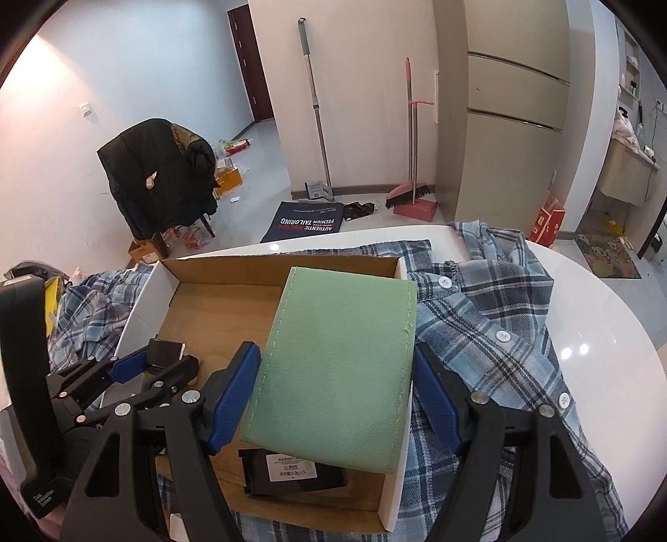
> Is it more than 3 inches from the camera to the spot at pixel (516,353)?
A) No
B) Yes
B
> how far is the spot at pixel (492,167) from the plaid shirt at (492,317) in real life
A) 41.9 inches
B) 27.0 inches
A
> Please tell me the depth of the black labelled pack at (292,467) as seen from the camera.
A) 5.0 inches
B) 3.1 inches
A
> Work out how far the spot at pixel (224,234) is from the camera's viewpoint.
A) 62.9 inches
B) 118.0 inches
A
> What is the range offset of the plaid shirt at (492,317) behind the green case at (337,367)?
A) 2.0 inches
B) 3.1 inches
B
> Which object, the spot at pixel (433,220) or the spot at pixel (492,167), has more distance to the camera?
A) the spot at pixel (492,167)
B) the spot at pixel (433,220)
B
> What is the true 3D distance from the spot at pixel (433,220) to the black labelled pack at (292,467)?
A) 39.7 inches
B) 57.9 inches
B
> Going by depth from the camera, is the spot at pixel (387,422) the nearer one relative to the spot at pixel (298,248)?
A) Yes
B) No
A
